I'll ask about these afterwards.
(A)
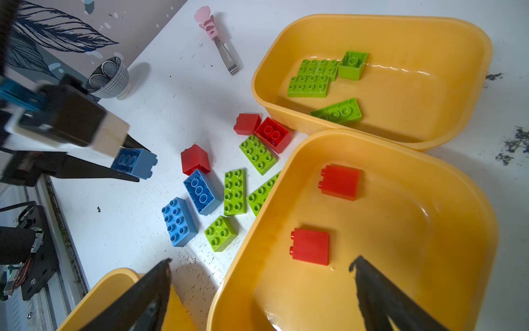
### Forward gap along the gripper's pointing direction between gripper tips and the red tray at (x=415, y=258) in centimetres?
6.4

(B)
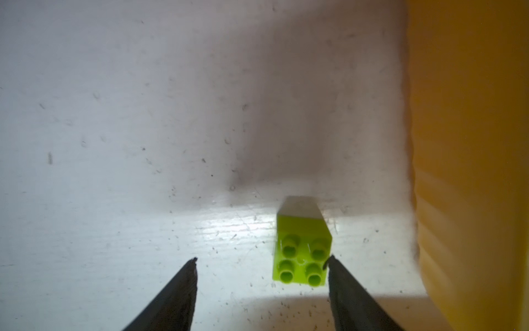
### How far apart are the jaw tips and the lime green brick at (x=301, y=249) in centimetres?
2.6

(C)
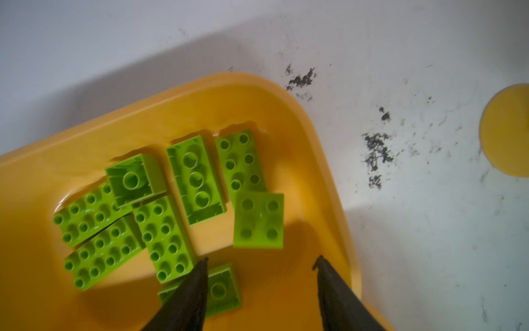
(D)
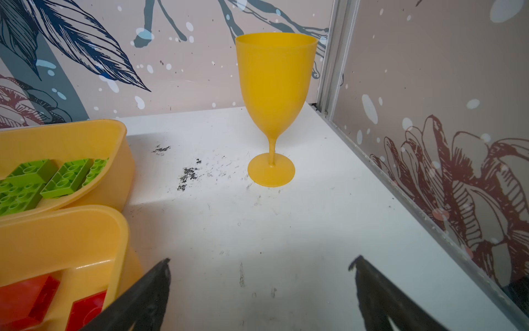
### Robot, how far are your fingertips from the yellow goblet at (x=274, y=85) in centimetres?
14.8

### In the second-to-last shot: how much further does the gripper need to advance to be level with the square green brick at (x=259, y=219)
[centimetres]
3.1

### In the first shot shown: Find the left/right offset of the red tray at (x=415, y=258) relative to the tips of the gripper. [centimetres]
15.4 to the right

